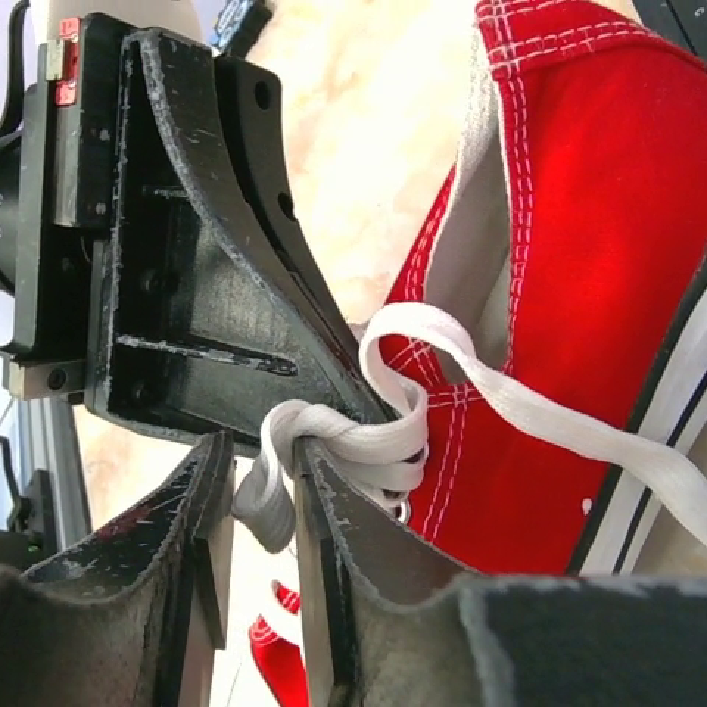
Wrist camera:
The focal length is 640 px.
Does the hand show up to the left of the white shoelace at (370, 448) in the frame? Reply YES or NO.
YES.
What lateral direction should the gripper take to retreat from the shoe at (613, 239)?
Left.
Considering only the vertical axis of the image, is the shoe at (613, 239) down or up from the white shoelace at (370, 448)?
Up.
